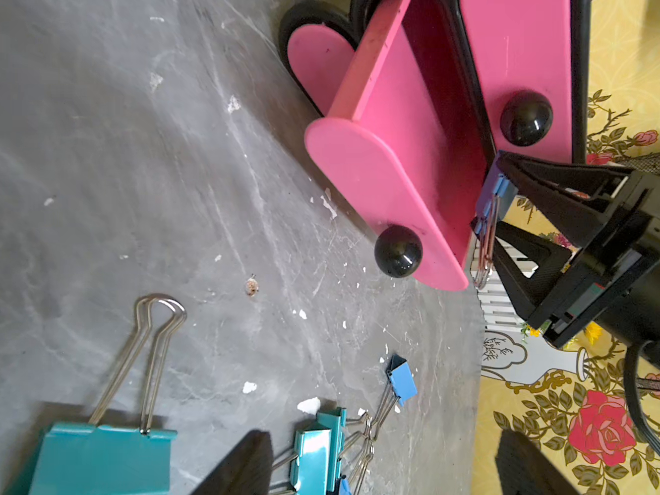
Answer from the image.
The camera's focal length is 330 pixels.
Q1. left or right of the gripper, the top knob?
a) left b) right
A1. b

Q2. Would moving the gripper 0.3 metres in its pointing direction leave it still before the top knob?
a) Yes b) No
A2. b

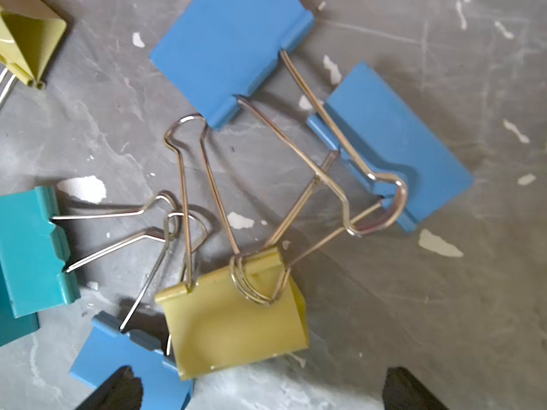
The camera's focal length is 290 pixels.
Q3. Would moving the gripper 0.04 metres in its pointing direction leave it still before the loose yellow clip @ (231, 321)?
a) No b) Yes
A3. a

